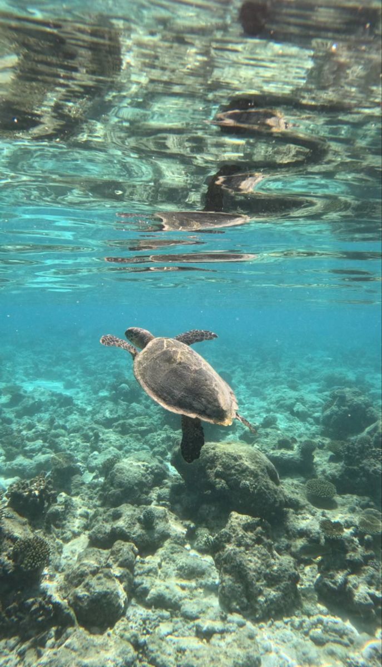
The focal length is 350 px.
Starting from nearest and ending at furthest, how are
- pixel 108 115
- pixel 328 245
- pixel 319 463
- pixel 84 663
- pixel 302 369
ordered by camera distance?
pixel 84 663
pixel 108 115
pixel 319 463
pixel 328 245
pixel 302 369

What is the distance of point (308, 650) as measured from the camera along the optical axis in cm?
629

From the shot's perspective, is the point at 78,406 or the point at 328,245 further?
the point at 78,406

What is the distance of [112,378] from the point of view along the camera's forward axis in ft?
93.0

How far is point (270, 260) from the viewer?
2131 centimetres

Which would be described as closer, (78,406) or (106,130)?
(106,130)

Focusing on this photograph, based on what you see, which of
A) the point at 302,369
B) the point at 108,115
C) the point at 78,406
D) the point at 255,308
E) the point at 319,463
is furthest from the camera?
the point at 255,308

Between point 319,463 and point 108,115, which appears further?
point 319,463

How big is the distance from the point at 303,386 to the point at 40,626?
2510 cm

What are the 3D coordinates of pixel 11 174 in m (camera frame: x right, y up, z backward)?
(-5.09, 4.53, -9.84)

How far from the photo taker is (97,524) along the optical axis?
8.62 meters

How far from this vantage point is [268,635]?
21.2 ft

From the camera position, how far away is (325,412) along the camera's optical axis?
18.7m

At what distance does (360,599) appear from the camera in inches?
273

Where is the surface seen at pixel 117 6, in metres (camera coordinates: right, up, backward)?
(-0.97, 4.29, -4.53)

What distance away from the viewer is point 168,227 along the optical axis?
47.5ft

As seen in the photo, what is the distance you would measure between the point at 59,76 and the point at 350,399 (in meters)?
17.6

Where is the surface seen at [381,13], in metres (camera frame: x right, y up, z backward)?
(2.56, 4.29, -4.64)

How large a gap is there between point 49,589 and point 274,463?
846 cm

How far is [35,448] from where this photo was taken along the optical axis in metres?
14.9

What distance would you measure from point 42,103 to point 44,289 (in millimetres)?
30904

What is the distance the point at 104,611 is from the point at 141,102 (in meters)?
9.52

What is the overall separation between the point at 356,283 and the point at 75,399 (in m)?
23.1
